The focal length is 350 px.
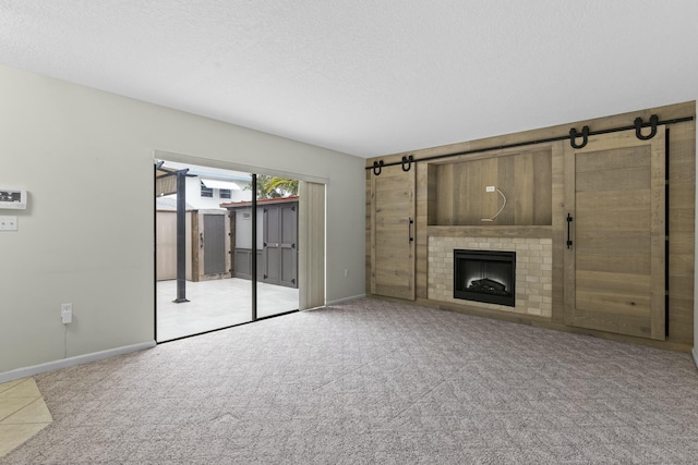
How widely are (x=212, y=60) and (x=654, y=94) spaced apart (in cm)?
394

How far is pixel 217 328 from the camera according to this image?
4.27 m

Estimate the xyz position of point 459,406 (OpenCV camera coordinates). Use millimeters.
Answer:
(744, 1172, 2348)

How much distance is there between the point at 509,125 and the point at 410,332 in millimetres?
2782

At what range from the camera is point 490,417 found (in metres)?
2.21

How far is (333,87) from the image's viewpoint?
3.13 metres

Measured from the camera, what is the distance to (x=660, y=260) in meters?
3.54

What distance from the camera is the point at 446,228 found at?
5184 millimetres

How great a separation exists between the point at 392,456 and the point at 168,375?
1989 millimetres

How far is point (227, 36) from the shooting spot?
232cm

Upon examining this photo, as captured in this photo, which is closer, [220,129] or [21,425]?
[21,425]

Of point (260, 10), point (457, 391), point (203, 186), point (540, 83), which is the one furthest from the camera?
point (203, 186)

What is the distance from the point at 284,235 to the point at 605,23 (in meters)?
5.85

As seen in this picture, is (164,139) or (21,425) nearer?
(21,425)

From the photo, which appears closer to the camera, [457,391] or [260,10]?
[260,10]

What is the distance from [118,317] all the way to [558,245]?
482cm

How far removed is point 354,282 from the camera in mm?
5973

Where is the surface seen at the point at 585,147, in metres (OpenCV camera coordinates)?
(2.70, -0.97, 3.99)

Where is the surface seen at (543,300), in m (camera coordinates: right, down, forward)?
(2.40, 0.83, 4.31)

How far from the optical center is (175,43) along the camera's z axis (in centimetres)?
239

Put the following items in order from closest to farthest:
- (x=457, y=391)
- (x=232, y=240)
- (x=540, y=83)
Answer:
(x=457, y=391) → (x=540, y=83) → (x=232, y=240)

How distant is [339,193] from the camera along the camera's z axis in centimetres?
568

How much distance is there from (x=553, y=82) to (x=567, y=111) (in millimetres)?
933
